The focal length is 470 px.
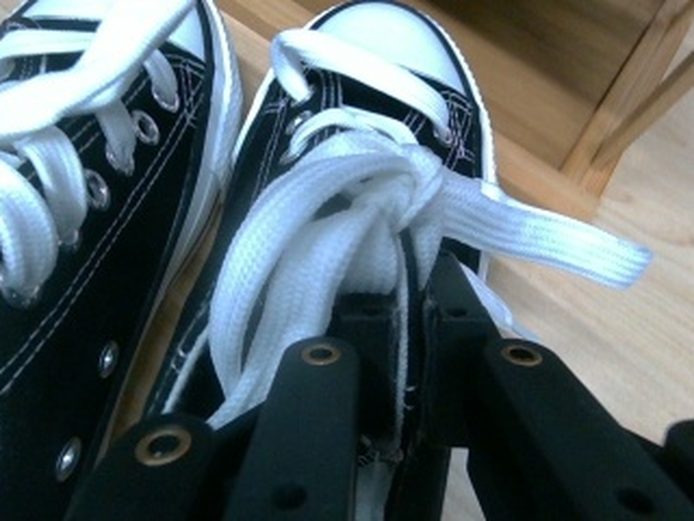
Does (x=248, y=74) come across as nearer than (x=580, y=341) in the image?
No

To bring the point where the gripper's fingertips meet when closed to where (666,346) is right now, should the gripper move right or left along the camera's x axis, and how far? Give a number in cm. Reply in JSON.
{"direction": "right", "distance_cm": 11.8}

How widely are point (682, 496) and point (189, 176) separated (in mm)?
135

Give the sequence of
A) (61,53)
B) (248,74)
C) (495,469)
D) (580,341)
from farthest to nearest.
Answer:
(248,74)
(580,341)
(61,53)
(495,469)

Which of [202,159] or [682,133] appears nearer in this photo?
[202,159]

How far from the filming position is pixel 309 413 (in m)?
0.060

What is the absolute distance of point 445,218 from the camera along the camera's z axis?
0.107 metres

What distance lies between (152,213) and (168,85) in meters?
0.042

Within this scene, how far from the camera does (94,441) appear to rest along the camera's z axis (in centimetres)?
10.8

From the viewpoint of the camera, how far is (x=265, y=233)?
8.5 centimetres

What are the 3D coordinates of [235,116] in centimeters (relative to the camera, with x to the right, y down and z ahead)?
(-4.0, -5.2, 17.0)

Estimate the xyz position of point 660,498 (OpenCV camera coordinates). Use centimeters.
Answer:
(3.1, 2.4, 4.7)

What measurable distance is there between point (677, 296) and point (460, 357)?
0.556 ft

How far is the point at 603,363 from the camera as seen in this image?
0.178 metres

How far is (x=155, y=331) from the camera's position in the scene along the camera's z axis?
153 millimetres

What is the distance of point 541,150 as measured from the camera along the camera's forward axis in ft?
0.709

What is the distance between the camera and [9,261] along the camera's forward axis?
0.077m

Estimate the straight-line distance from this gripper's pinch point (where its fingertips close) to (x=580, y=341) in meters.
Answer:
0.109

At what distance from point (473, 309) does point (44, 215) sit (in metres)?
0.077

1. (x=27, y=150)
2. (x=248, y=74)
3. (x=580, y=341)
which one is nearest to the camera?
(x=27, y=150)

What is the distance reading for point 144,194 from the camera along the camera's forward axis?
0.124 meters

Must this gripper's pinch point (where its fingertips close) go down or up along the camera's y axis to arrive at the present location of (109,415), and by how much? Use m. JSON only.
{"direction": "down", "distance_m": 0.031}

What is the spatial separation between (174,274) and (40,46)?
7.5 centimetres

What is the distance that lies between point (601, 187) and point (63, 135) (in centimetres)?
20.3

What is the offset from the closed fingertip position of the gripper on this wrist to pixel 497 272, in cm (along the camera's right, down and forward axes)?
(5.1, -0.2, 7.6)

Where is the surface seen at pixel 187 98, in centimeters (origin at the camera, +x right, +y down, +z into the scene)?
(-5.0, -5.1, 14.7)

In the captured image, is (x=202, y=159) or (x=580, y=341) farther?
(x=580, y=341)
